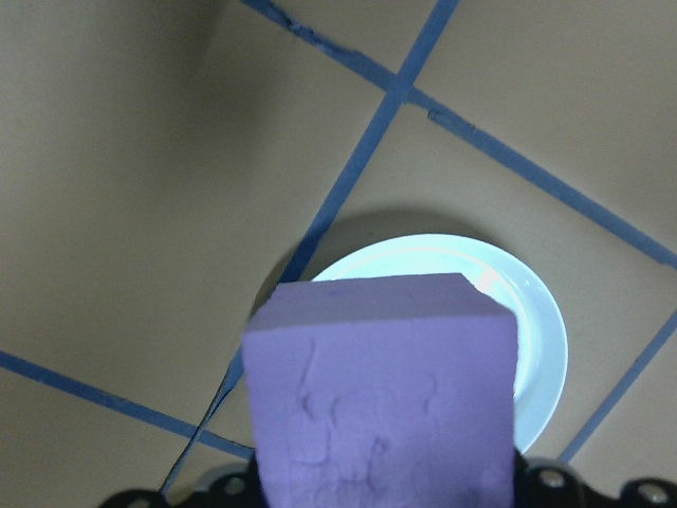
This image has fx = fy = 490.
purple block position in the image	383,397
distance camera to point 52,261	10.3 inches
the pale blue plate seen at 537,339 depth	12.3 inches
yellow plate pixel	yellow plate not found
